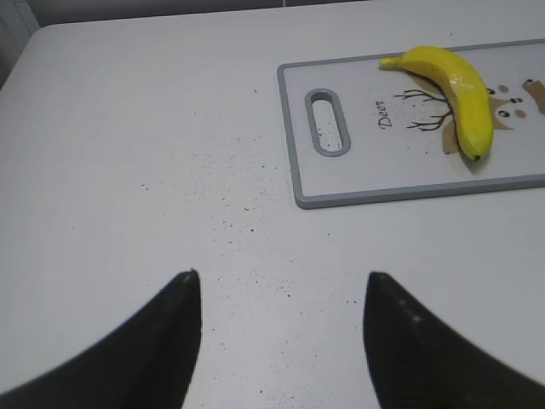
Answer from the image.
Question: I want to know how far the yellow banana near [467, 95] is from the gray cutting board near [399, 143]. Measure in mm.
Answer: about 85 millimetres

